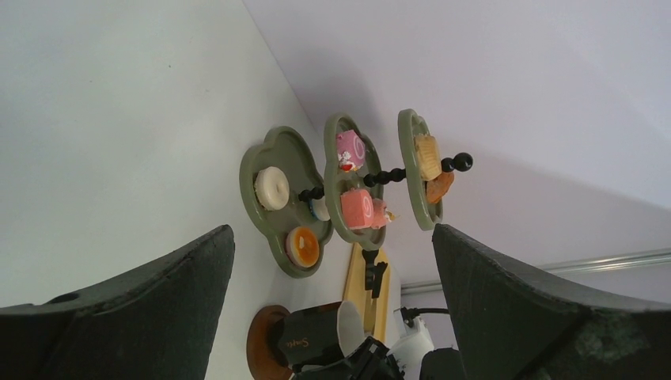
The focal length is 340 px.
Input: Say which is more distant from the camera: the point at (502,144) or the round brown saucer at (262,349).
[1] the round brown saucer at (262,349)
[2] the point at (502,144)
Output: 2
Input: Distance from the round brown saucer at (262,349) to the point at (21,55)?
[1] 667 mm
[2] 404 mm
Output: 2
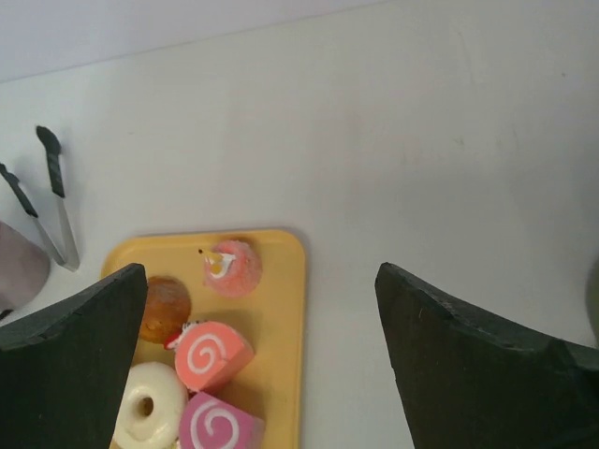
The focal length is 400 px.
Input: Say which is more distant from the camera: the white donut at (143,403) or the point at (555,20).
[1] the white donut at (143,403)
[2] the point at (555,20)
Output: 2
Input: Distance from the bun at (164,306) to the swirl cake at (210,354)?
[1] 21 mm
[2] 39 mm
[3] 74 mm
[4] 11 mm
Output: 3
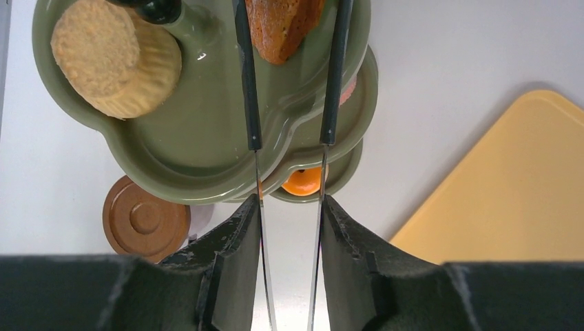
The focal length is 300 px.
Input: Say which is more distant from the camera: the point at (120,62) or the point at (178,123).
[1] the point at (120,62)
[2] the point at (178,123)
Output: 2
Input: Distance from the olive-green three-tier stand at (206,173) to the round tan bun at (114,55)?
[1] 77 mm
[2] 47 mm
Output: 1
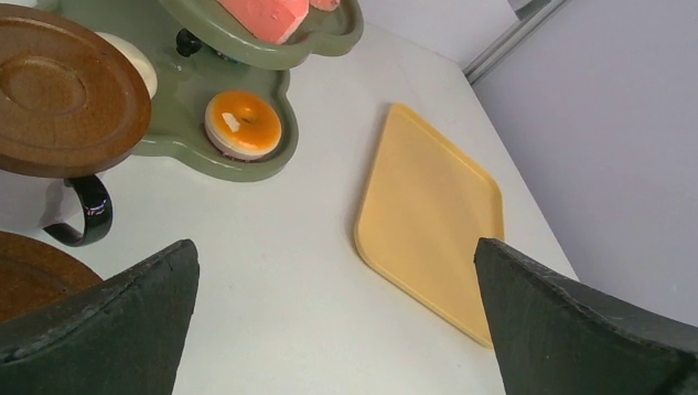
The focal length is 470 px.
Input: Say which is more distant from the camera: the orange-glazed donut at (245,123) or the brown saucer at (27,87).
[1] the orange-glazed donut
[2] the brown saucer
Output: 1
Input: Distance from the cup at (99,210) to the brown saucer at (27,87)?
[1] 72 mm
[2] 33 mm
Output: 1
